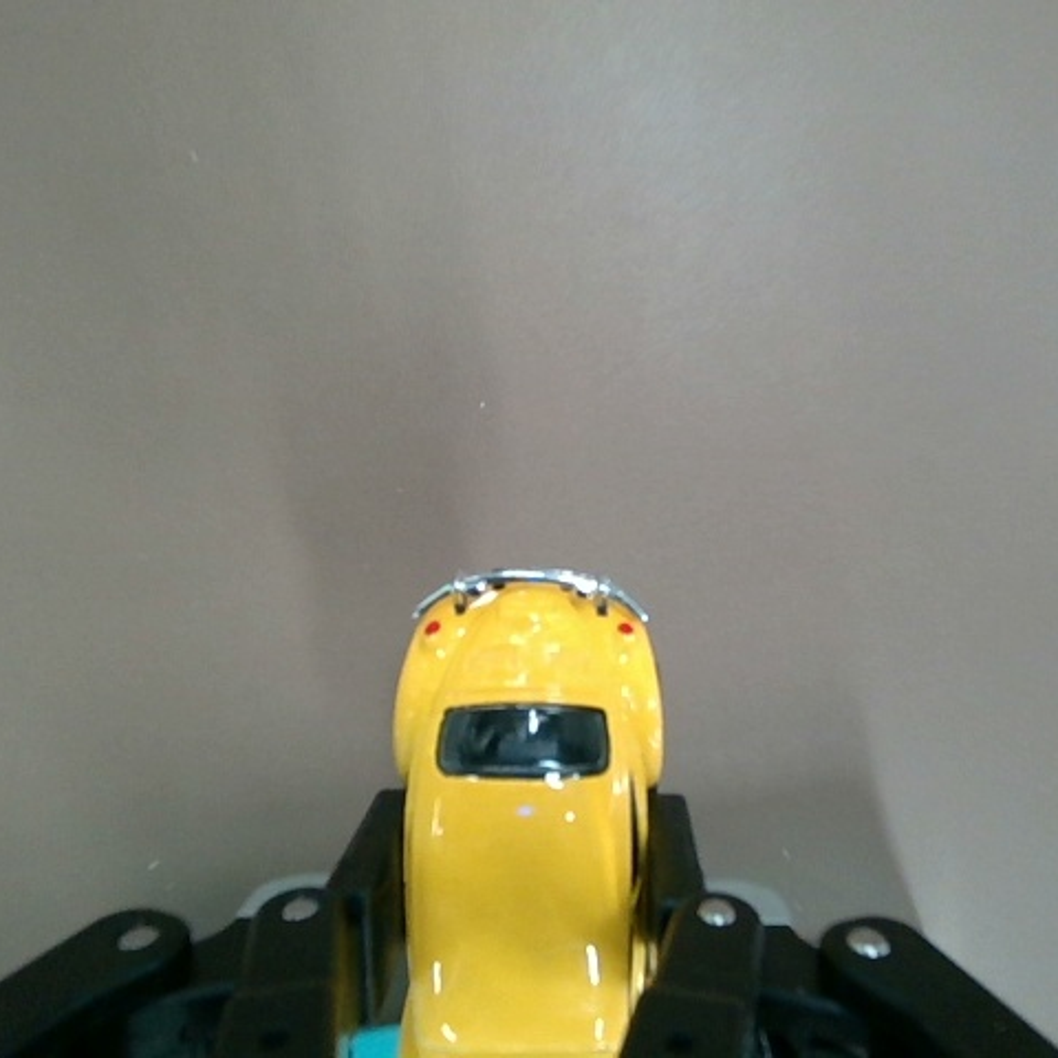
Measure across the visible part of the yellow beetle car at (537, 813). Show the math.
Physical size ≈ 3.9 cm
Endpoints: (406, 813), (646, 813)
Size in the image = 646 − 406 = 240 px
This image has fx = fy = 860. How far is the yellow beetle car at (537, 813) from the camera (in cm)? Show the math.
Distance = focal length × physical size ÷ size in the image = 860 × 3.9 ÷ 240 = 14.0 cm
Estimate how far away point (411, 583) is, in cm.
27.4
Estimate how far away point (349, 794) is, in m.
0.28
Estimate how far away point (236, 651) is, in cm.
27.1
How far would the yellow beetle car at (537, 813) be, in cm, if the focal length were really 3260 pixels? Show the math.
Distance = focal length × physical size ÷ size in the image = 3260 × 3.9 ÷ 240 = 53.0 cm
